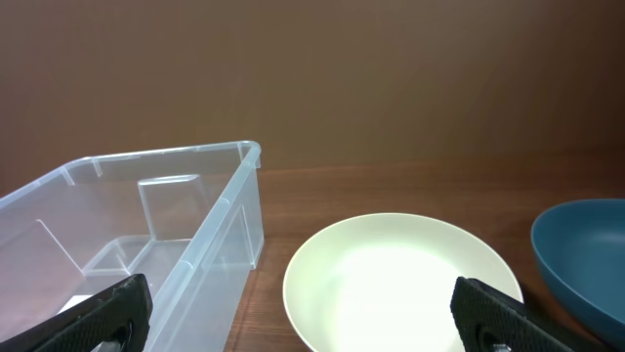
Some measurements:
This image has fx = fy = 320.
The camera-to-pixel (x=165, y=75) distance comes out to 59.0 cm.
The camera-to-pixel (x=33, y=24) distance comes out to 57.3 cm.
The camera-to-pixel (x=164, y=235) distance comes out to 46.0 cm.
